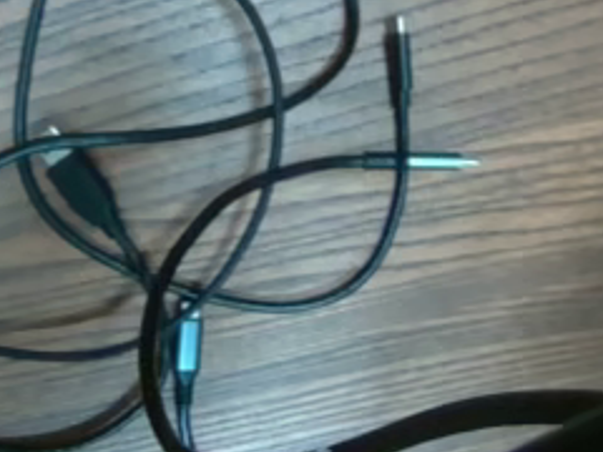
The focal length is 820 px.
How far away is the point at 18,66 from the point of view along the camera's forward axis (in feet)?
1.003

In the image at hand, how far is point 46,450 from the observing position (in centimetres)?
32.7

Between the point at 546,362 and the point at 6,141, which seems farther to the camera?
the point at 546,362

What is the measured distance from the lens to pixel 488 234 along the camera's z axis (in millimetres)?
350

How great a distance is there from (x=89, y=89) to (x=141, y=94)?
20 millimetres

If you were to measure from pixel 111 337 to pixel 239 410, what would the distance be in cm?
6.1

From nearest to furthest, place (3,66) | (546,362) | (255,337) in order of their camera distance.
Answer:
(3,66) < (255,337) < (546,362)

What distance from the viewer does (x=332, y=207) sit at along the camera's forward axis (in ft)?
1.102

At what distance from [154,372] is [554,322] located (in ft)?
0.572

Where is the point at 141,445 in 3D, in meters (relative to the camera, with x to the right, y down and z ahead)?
(-0.066, 0.090, 0.335)

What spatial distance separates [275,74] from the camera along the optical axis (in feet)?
1.058

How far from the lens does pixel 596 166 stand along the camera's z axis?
0.355 meters

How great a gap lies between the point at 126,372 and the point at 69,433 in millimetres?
34

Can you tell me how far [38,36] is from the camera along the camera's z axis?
30.6 cm

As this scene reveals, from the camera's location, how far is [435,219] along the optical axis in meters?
0.345

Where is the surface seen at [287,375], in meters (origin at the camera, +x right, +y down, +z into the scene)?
(-0.006, 0.062, 0.342)

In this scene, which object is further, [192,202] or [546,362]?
[546,362]

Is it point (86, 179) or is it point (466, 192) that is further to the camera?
point (466, 192)

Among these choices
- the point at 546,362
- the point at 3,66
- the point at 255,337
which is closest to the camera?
the point at 3,66

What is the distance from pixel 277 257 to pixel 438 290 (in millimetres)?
71

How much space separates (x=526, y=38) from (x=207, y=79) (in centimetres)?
13.4

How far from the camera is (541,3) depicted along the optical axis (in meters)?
0.341

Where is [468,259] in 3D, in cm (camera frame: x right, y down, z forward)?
(7.1, 1.4, 35.0)
